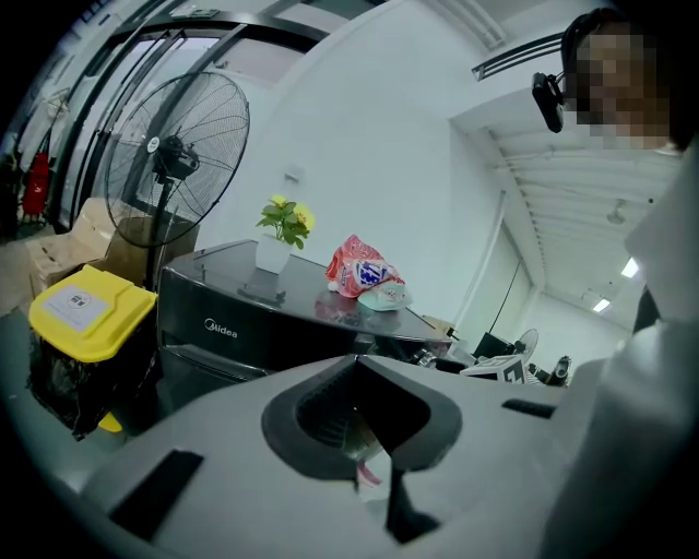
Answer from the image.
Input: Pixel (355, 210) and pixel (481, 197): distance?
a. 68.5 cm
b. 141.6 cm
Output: b
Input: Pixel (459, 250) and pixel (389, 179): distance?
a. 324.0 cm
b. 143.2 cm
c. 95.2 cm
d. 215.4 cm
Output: c
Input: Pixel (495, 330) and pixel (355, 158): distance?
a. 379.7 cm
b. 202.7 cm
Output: a
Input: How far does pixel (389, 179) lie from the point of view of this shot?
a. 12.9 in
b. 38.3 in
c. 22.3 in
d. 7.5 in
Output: b
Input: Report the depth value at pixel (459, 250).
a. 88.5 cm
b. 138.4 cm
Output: b
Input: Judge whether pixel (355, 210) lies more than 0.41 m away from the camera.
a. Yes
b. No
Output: a
